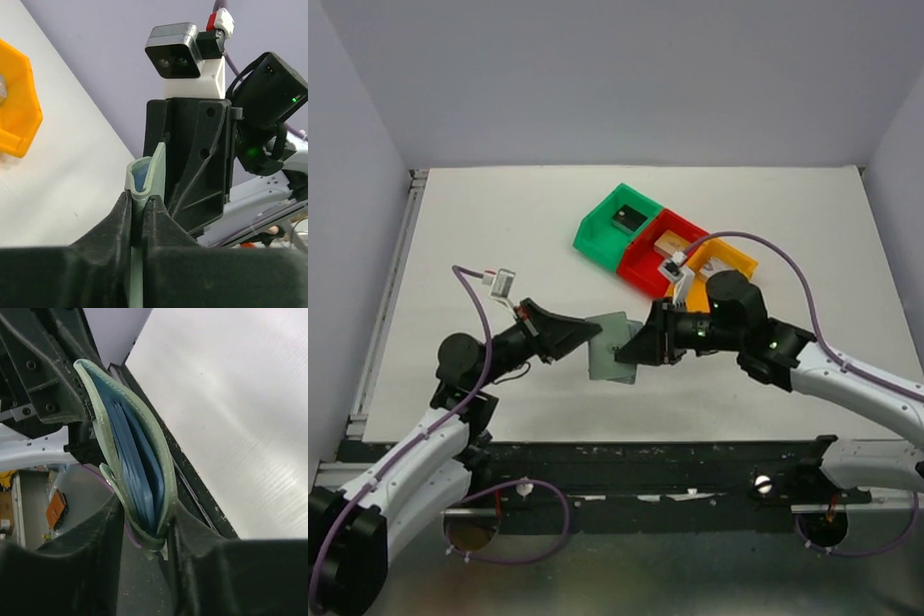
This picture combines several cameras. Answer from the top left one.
how far forward must the claw go to be level with the holder @ (145,176)
Tell me briefly.
=> Still 1.1 cm.
